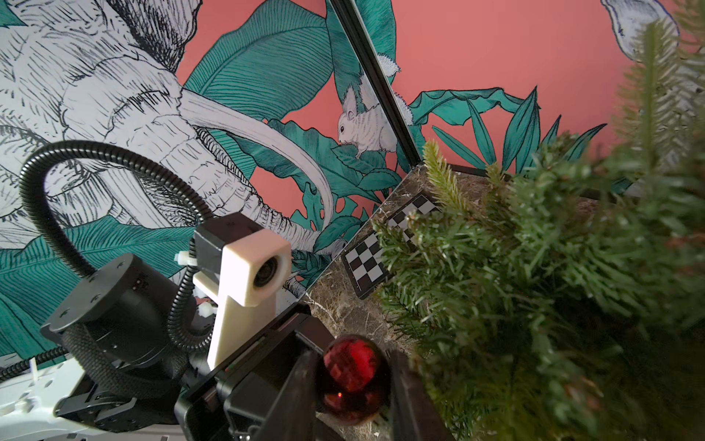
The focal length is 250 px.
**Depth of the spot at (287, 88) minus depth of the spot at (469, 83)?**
7.4cm

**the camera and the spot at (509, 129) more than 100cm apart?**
no

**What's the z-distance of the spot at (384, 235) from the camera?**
14.7cm

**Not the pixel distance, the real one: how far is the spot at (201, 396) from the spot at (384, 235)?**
13.5cm

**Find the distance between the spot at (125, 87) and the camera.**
43.5cm

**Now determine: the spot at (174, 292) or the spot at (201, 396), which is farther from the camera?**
the spot at (174, 292)

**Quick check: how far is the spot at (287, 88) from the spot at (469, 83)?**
39.0cm

